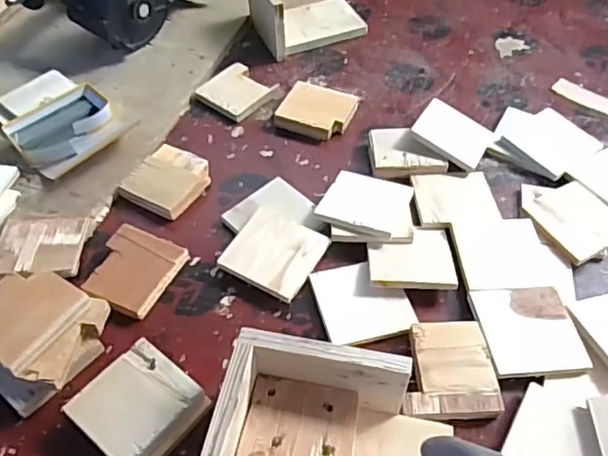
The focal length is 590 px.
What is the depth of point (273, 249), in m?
0.63
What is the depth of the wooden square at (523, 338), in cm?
58.0
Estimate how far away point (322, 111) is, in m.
0.79
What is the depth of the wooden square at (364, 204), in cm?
67.8
